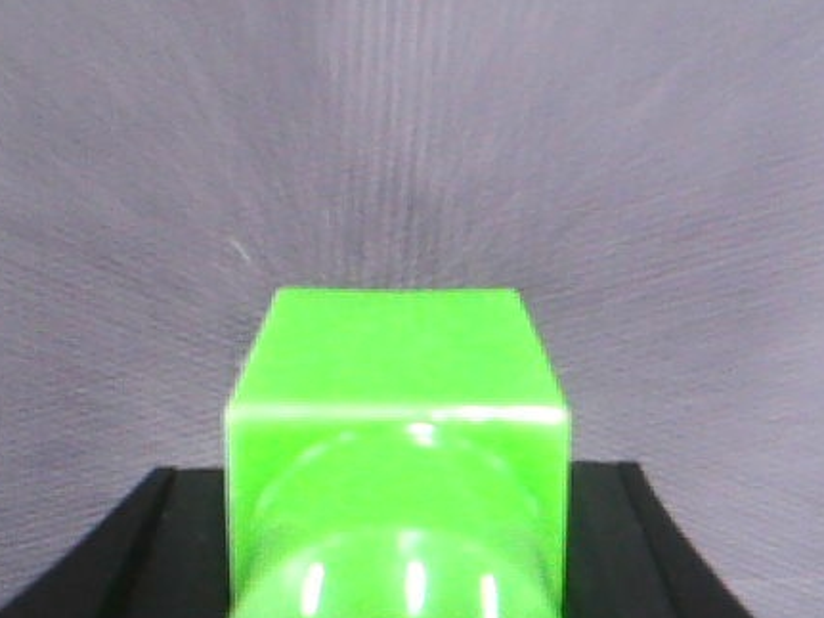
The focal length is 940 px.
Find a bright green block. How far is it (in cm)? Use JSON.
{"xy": [398, 418], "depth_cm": 9.2}
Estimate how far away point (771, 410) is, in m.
0.162
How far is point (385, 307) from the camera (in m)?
0.121
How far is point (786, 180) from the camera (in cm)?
15.6
